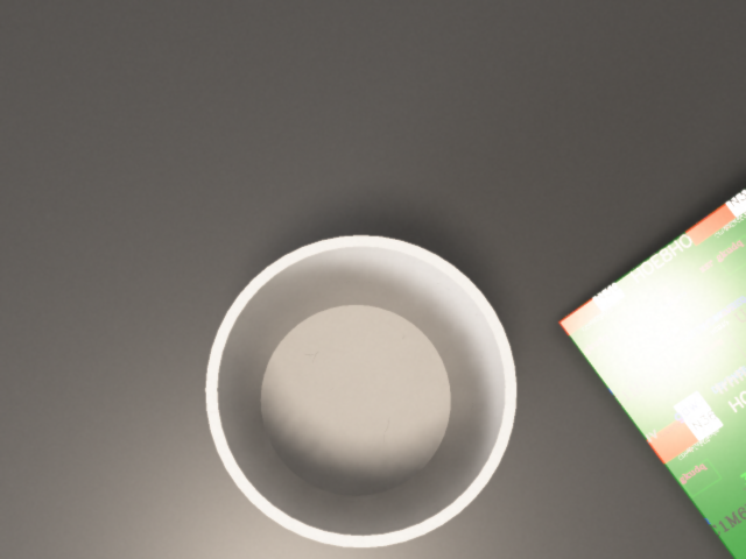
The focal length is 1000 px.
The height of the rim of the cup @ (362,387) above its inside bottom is 78 millimeters.
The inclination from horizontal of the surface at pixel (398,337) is 0 degrees.
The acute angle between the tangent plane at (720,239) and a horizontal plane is 19 degrees.
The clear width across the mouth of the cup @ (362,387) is 75 millimeters.
